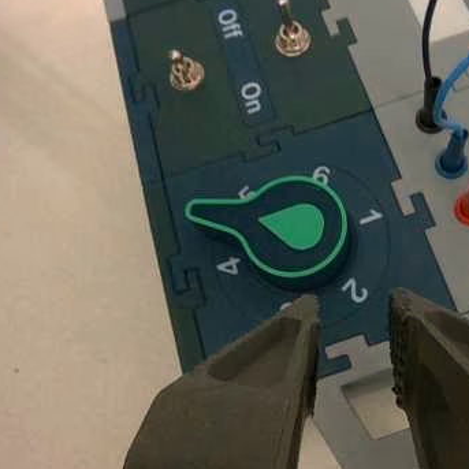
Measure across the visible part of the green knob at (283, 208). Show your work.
True span ≈ 3.8 cm
Endpoints: (249, 256), (307, 177)
Span in pixels = √((307 − 249)² + (256 − 177)²) = 98 px
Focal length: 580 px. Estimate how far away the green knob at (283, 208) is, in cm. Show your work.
Depth = focal length × true span ÷ span in pixels = 580 × 3.8 ÷ 98 = 22.5 cm
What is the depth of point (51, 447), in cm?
30.5
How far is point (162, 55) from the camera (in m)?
0.284
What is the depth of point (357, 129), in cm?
25.6
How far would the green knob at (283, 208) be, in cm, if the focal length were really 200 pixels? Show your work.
Depth = focal length × true span ÷ span in pixels = 200 × 3.8 ÷ 98 = 7.8 cm
